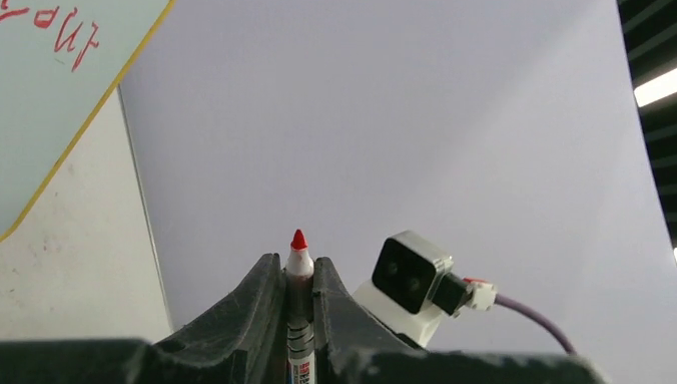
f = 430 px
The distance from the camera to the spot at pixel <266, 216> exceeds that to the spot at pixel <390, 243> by 0.500 meters.
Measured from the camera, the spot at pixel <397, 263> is 0.285 meters away.
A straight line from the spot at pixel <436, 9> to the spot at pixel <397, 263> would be 0.677 meters long.
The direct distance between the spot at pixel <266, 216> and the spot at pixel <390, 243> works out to 0.526 meters.
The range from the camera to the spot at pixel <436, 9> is 0.826 meters.
